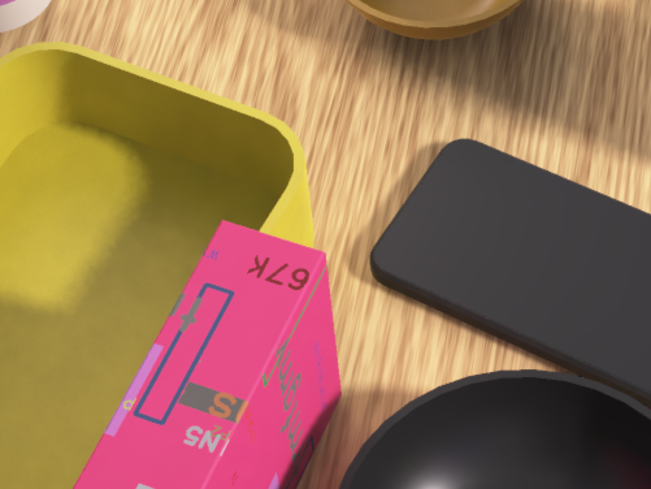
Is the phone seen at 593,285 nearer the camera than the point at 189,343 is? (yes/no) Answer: no
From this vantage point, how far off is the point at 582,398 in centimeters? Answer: 62.0 centimetres
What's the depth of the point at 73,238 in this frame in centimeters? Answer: 70.6 centimetres
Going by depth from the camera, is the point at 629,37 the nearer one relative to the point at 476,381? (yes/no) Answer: no
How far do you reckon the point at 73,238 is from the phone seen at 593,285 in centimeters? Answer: 19.1 centimetres
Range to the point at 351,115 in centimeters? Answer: 73.5 centimetres
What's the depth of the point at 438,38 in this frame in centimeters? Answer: 73.3 centimetres
